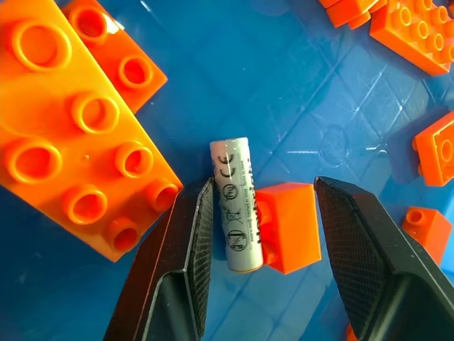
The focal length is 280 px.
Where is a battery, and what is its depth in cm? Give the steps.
Position in the image: (237, 205)
Opposite edges: (228, 139), (246, 272)
Apparent size = sqrt((246 - 228)^2 + (272 - 139)^2) = 134 px
Real size: about 4.7 cm
Distance = focal length * real size / apparent size = 280 * 4.7 / 134 = 9.8 cm
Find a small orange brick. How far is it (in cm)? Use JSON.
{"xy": [287, 226], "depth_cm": 10.1}
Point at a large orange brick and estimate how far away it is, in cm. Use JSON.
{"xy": [78, 143], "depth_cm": 6.8}
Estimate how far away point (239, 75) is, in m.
0.107
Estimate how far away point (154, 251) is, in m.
0.068
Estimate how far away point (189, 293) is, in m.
0.062
